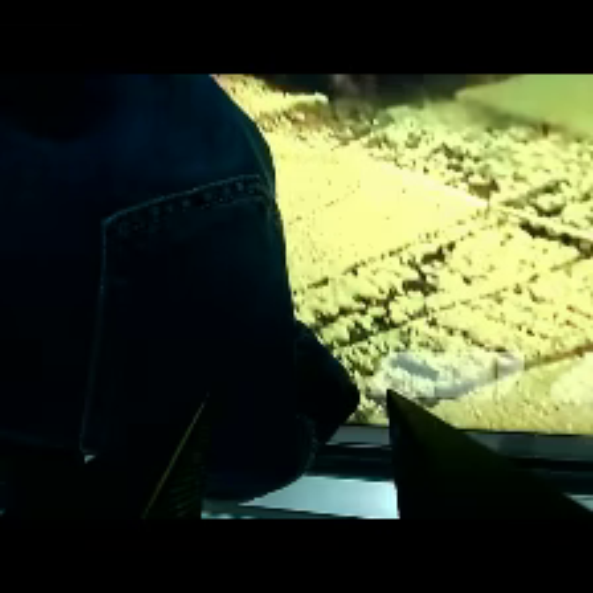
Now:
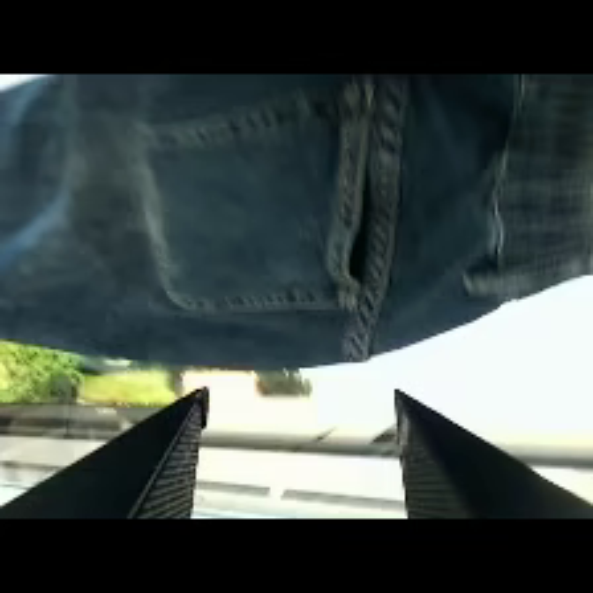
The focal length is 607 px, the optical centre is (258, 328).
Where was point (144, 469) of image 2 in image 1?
on the gripper
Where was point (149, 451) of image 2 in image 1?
on the gripper
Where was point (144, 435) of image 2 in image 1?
on the gripper
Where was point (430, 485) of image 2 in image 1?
on the gripper
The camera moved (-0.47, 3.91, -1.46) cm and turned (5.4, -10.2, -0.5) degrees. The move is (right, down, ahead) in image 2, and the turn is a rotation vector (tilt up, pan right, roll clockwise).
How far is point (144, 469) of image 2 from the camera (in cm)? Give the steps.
Match in image 1: it moves with the camera, so can't triangulate
Estimated depth ≈ 12.8 cm
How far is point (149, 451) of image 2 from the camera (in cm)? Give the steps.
Match in image 1: it moves with the camera, so can't triangulate
Estimated depth ≈ 13.1 cm
